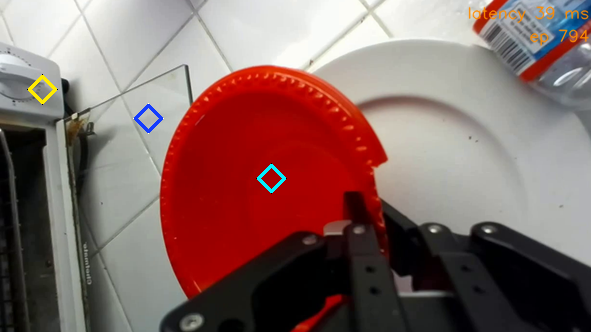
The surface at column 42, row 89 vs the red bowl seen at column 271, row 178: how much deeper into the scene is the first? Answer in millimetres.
The surface at column 42, row 89 is 128 millimetres farther back.

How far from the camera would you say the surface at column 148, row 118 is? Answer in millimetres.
The depth is 333 millimetres.

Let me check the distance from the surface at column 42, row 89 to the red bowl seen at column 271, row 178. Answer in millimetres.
It comes to 272 millimetres.

